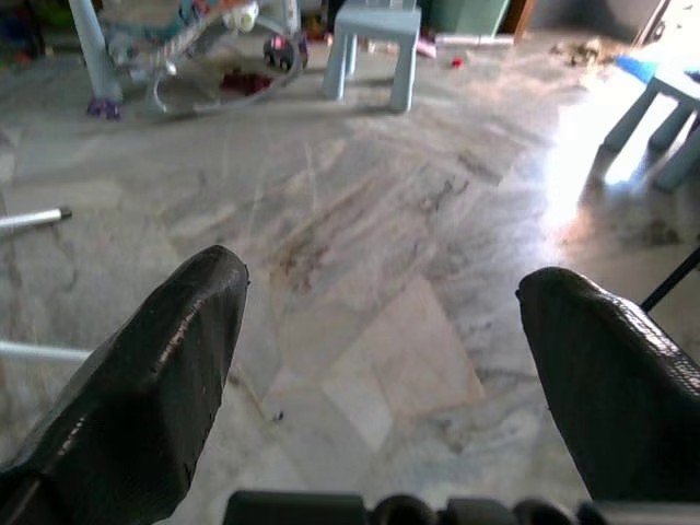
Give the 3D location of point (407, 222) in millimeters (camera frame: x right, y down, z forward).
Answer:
(158, -97, 1206)

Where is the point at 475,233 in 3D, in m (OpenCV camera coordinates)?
(0.344, -0.068, 1.210)

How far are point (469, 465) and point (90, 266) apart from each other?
2.894 ft

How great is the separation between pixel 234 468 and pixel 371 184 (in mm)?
839

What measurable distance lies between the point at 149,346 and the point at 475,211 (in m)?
1.286

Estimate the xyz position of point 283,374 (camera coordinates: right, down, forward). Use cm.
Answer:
(-12.6, 22.4, 86.0)

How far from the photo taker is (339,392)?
0.849m

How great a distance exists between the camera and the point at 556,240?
123.7 centimetres

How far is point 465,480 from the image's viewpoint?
76.8 centimetres

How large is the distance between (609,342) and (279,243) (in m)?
1.044

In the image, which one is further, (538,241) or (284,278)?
(538,241)

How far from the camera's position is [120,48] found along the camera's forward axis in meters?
1.315

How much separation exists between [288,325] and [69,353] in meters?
0.393

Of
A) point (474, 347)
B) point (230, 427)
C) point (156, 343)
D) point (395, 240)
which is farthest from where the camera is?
point (395, 240)

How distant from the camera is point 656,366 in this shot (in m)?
0.064

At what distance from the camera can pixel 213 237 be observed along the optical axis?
3.545 feet

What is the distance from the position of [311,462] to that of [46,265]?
0.715 meters

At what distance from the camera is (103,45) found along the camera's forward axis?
132.5 cm

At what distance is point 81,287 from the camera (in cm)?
94.3

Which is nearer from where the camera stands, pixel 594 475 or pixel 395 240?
pixel 594 475

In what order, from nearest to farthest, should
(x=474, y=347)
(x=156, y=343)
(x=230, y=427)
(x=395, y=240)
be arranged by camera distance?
(x=156, y=343) < (x=230, y=427) < (x=474, y=347) < (x=395, y=240)

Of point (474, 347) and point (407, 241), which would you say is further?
point (407, 241)

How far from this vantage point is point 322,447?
2.552ft
